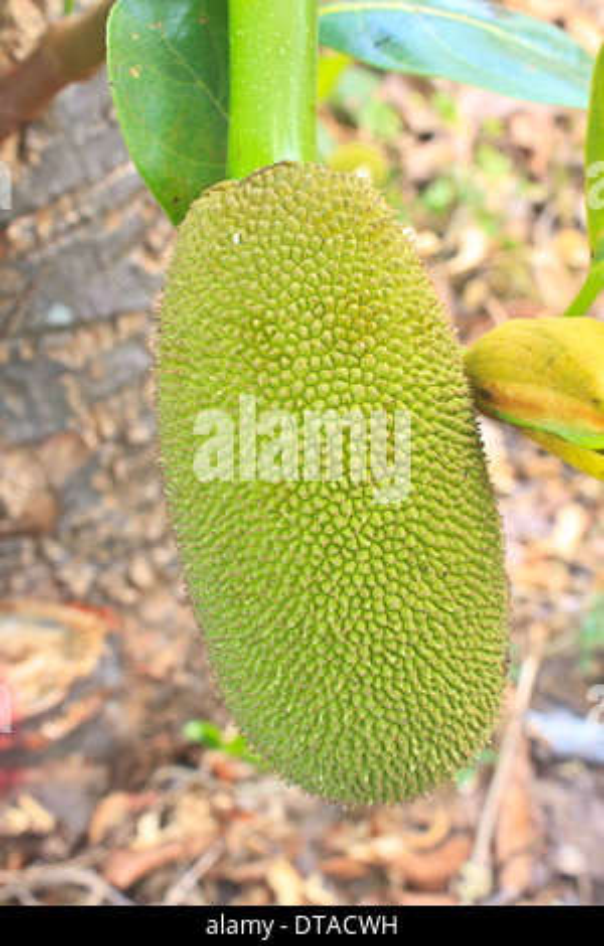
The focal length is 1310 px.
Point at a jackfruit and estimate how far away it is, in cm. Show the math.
Position in the image: (333, 544)
Edge pixels: (266, 170), (393, 798)
Apparent size = √((393 - 266)² + (798 - 170)²) = 641 px
Real size ≈ 24.0 cm
Distance = focal length · real size / apparent size = 1310 · 24.0 / 641 = 49.0 cm
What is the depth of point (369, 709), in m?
0.490
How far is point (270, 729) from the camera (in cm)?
50.8
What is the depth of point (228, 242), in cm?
49.5
